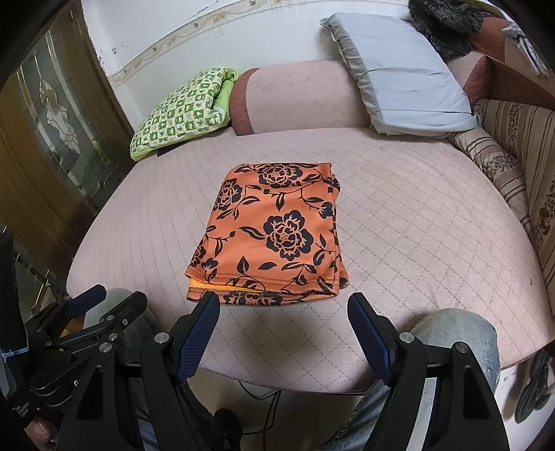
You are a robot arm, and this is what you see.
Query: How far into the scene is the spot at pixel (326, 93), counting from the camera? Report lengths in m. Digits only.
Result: 0.548
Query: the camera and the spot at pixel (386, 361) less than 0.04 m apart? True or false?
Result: false
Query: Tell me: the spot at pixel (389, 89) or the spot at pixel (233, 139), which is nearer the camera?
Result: spot at pixel (389, 89)
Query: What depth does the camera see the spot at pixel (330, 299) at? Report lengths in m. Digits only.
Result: 0.272
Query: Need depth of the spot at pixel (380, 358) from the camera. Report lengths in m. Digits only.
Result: 0.071
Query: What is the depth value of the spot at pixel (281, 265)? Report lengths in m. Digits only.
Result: 0.274
